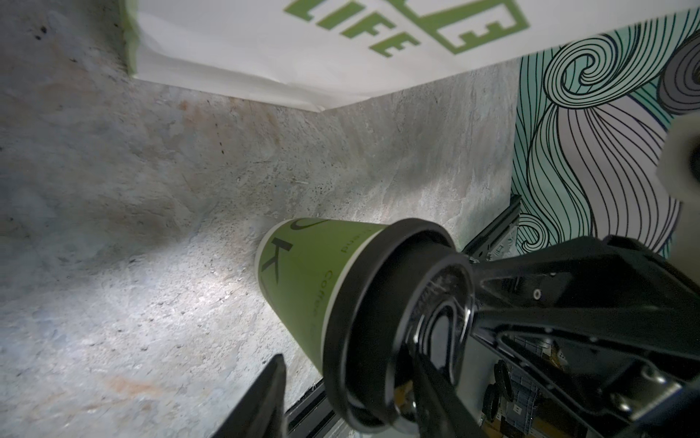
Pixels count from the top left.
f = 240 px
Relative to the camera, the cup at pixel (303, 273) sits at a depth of 11.3 centimeters.
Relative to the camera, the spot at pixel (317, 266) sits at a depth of 10.7 centimeters.
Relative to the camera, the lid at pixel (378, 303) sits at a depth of 8.8 centimeters.
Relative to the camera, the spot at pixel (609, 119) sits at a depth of 45.0 centimeters.
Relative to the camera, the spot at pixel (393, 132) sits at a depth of 24.8 centimeters.
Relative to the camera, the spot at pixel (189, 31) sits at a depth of 7.4 centimeters.
